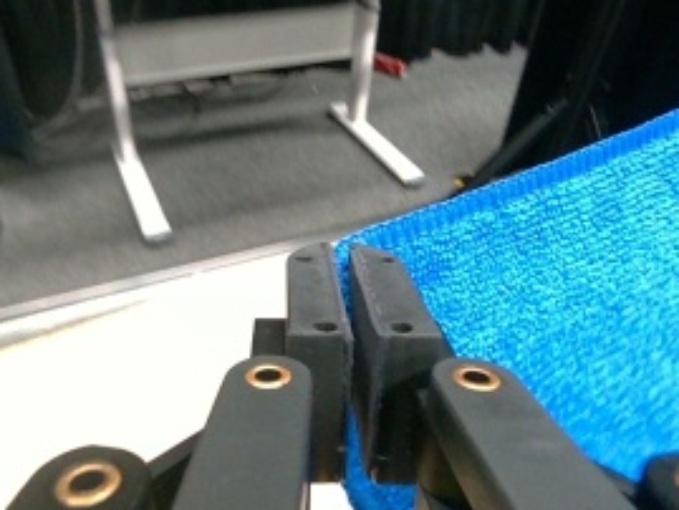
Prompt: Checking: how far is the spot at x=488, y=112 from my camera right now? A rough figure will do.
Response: roughly 206 centimeters

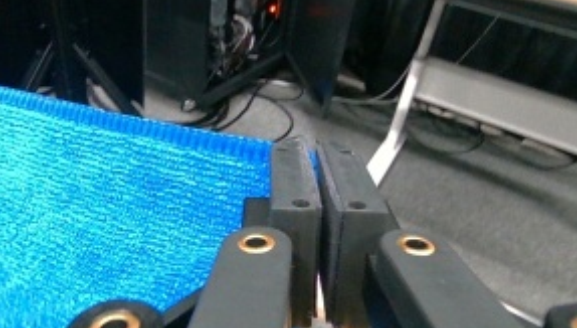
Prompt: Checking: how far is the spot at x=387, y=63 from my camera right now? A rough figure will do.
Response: roughly 186 centimeters

